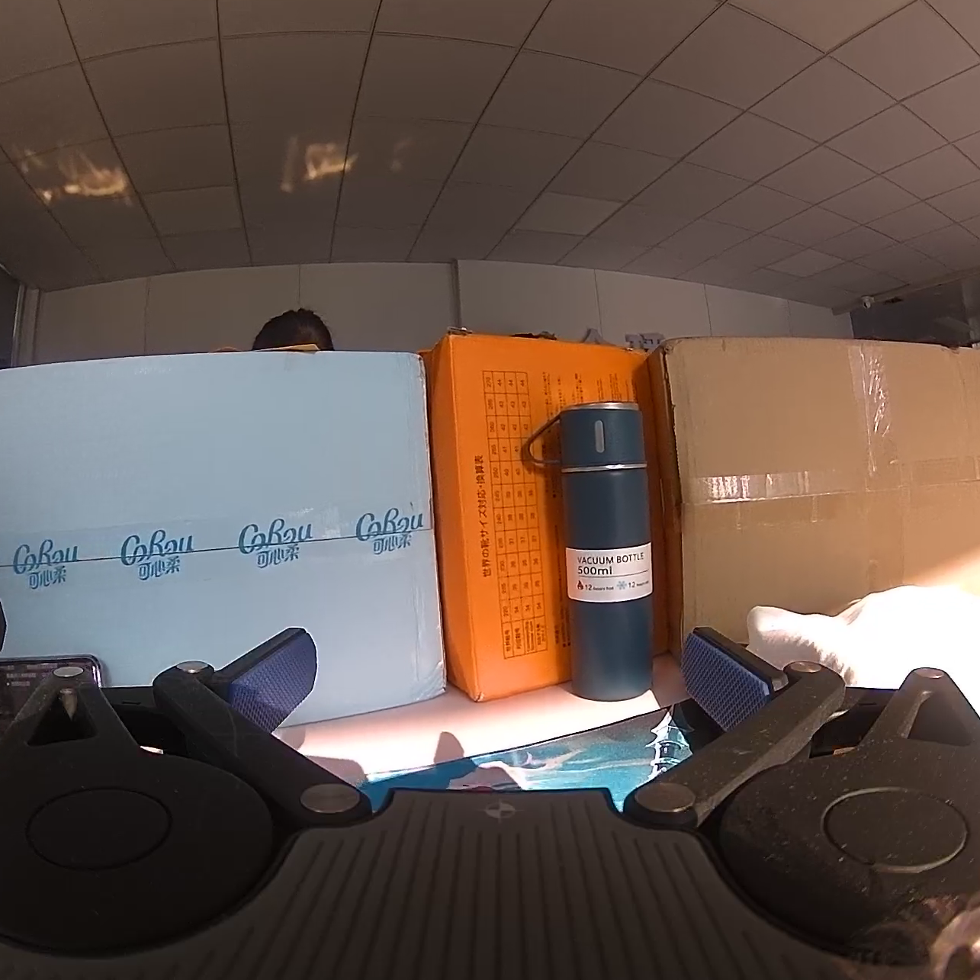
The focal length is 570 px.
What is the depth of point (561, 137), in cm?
247.2
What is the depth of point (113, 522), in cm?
31.9
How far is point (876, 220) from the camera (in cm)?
302.6
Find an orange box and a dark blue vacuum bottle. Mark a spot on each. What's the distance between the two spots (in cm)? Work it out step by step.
Orange box: at (499, 530), depth ≈ 43.0 cm
Dark blue vacuum bottle: at (610, 586), depth ≈ 39.3 cm
Gap in the image plane ≈ 8.6 cm
Depth gap = 43.0 - 39.3 = 3.7 cm
Distance = sqrt(gap in the image plane^2 + depth gap^2) = sqrt(8.6^2 + 3.7^2) = 9.4 cm
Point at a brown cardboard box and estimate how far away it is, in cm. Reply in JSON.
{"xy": [830, 472], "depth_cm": 42.9}
